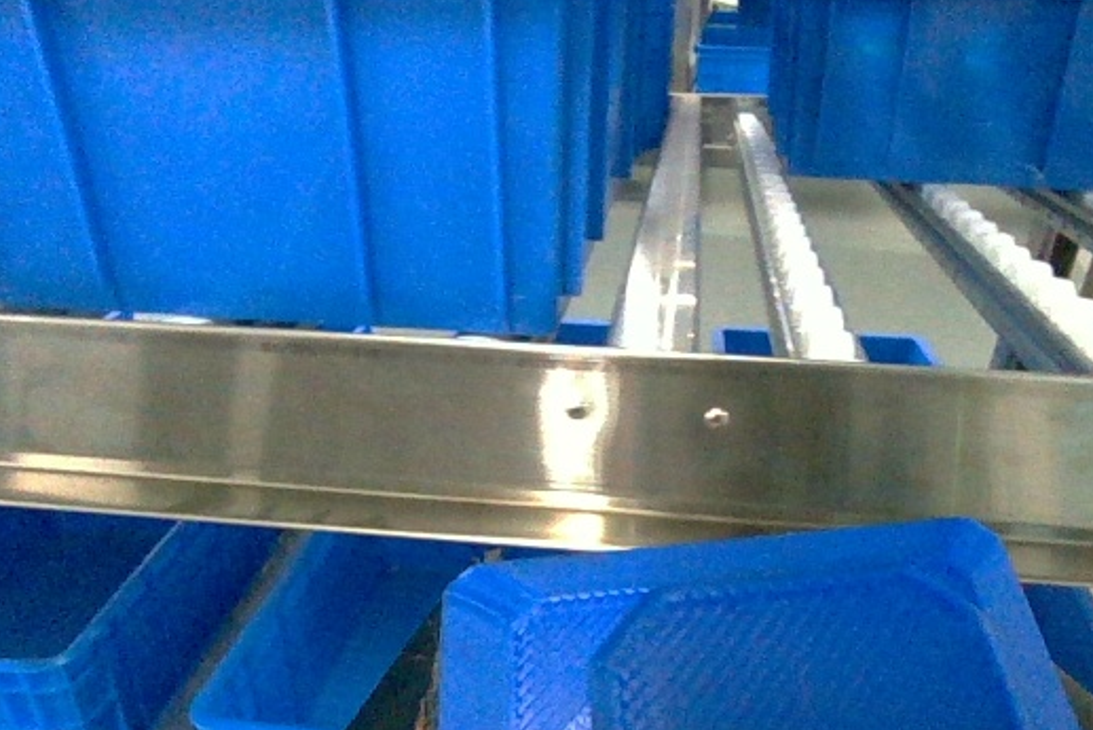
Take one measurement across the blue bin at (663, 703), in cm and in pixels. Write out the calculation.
Physical size ≈ 4.7 cm
Endpoints: (442, 703), (1066, 703)
Apparent size = 1066 - 442 = 624 px
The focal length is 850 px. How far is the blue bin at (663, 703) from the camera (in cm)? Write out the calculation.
Distance from the camera = focal length * physical size / apparent size = 850 * 4.7 / 624 = 6.4 cm
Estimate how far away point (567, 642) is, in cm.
6.6
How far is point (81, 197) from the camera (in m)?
0.383
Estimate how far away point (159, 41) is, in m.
0.351
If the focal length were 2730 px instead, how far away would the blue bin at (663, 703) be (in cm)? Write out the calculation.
Distance from the camera = focal length * physical size / apparent size = 2730 * 4.7 / 624 = 20.6 cm
